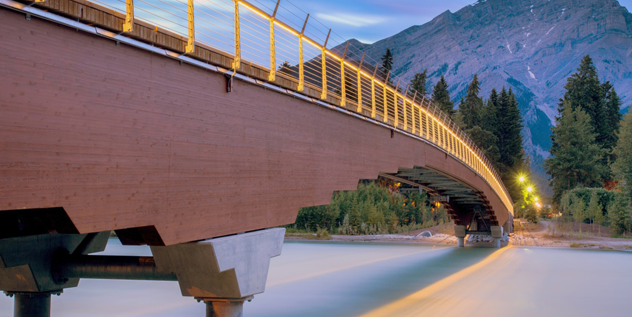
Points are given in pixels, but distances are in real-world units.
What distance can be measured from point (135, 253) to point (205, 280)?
131 feet

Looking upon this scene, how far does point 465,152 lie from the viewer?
38395 mm

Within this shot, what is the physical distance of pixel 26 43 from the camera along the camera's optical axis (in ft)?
26.4

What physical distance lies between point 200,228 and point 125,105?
265 cm

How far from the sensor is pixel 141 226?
33.6 feet

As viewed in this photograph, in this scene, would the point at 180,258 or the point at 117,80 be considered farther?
the point at 180,258

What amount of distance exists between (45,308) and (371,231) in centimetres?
4816

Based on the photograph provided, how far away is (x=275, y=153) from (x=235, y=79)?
2.09 metres

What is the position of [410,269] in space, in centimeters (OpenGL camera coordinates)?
(478, -558, -3529)

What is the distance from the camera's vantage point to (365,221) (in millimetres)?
62294

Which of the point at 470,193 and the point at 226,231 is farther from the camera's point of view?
the point at 470,193

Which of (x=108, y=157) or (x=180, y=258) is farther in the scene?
(x=180, y=258)

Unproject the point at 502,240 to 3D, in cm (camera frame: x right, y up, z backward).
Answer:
(1428, -625, -5336)

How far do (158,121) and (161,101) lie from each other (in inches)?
12.4

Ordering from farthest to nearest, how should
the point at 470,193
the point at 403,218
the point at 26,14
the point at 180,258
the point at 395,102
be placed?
the point at 403,218 → the point at 470,193 → the point at 395,102 → the point at 180,258 → the point at 26,14

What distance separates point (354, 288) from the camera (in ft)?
89.3

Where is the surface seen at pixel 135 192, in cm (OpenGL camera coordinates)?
(-257, -48, -997)

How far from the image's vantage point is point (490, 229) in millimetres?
51123

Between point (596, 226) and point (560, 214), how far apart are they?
572 inches

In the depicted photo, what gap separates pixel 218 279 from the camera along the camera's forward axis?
466 inches

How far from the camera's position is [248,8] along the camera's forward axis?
13338mm

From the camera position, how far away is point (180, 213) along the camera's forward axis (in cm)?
1091

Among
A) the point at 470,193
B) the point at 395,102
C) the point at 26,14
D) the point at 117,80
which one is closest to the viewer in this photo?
the point at 26,14
